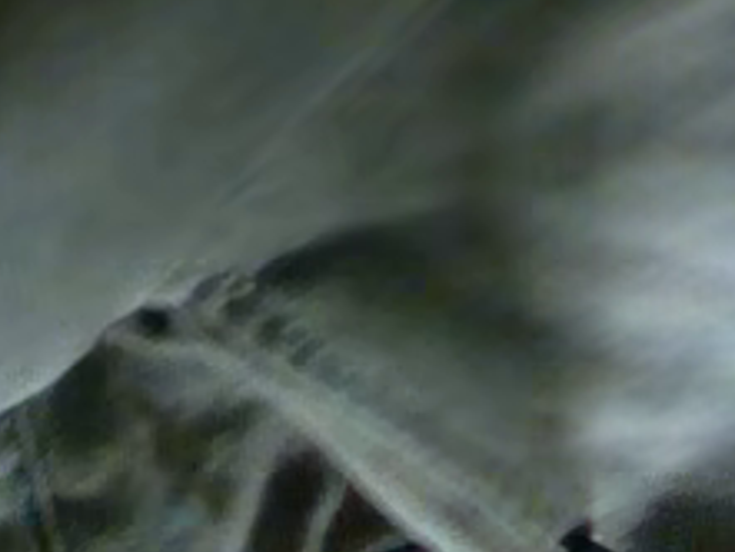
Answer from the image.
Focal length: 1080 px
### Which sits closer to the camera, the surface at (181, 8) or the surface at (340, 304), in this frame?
surface at (181, 8)

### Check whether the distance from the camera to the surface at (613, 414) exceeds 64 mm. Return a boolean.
True

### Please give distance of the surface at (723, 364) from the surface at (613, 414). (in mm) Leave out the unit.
12

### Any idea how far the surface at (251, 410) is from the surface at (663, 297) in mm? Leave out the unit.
41

